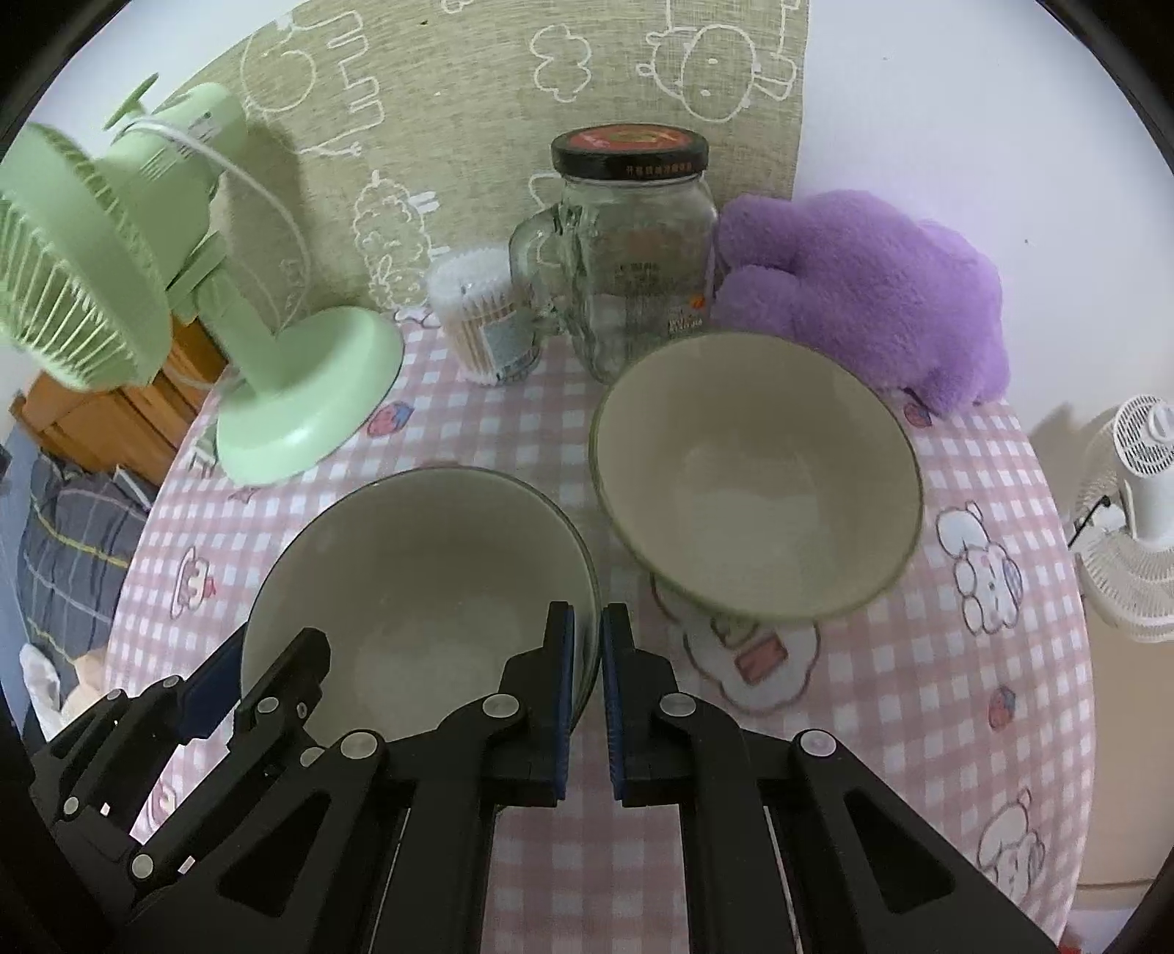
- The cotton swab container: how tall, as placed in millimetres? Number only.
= 75
